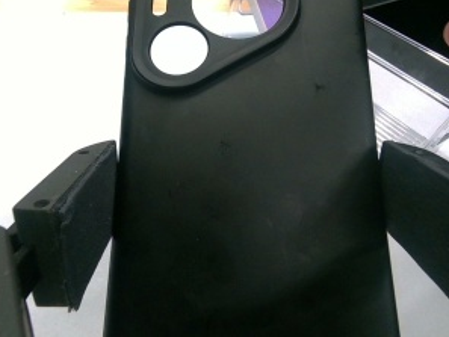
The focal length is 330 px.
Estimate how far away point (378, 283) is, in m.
0.08
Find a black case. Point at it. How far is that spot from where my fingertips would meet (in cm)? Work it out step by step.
Where the fingertips would meet: at (242, 161), depth ≈ 11.2 cm
Black case: at (250, 257), depth ≈ 8.1 cm
Ahead = object depth − fingertip depth = 8.1 − 11.2 = -3.1 cm
Right of the fingertips ≈ -0.1 cm
Down from the fingertips ≈ 2.3 cm
Distance = √(ahead² + right² + down²) = √((-3.1)² + (-0.1)² + 2.3²) = 3.9 cm
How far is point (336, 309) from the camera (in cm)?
7.9
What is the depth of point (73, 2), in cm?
43.1
